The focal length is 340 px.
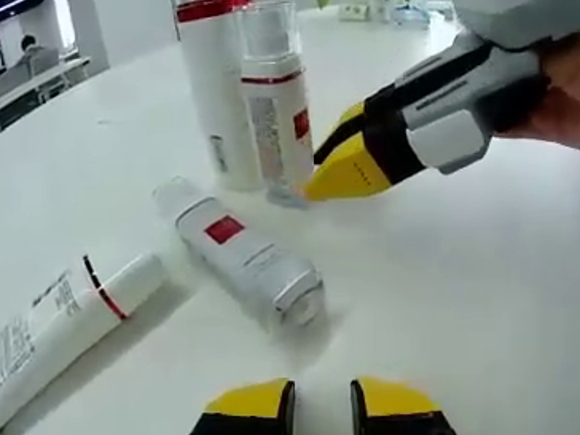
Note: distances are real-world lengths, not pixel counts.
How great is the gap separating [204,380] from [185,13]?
0.188 meters

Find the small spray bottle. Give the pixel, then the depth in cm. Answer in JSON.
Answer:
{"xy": [273, 99], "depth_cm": 16.5}

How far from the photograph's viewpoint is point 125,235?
0.699ft

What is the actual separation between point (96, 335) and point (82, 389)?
0.030 metres

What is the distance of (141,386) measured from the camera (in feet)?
0.418

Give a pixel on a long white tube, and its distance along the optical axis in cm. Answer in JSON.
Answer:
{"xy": [54, 333], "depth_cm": 12.4}

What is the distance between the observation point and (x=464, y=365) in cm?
11.6

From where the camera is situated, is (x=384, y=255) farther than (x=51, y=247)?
No

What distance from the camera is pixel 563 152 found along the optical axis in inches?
9.05

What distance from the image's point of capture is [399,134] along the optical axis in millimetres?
139

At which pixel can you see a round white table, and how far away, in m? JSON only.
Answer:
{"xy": [493, 287], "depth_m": 0.143}

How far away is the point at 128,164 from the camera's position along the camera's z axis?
0.295m

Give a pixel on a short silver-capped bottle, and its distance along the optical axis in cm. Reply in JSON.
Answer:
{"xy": [238, 250], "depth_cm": 14.5}

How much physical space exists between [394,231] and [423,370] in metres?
0.084

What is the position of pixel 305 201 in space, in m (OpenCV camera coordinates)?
(0.010, -0.010, 0.214)

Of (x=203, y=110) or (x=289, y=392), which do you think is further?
(x=203, y=110)

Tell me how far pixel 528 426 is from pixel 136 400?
165 mm

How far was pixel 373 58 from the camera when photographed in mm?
489

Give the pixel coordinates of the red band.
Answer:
(212,8)

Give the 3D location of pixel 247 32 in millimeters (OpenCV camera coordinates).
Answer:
(-23, -93, 150)

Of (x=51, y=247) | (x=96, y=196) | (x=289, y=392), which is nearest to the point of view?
(x=289, y=392)

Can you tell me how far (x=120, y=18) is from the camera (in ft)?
6.411
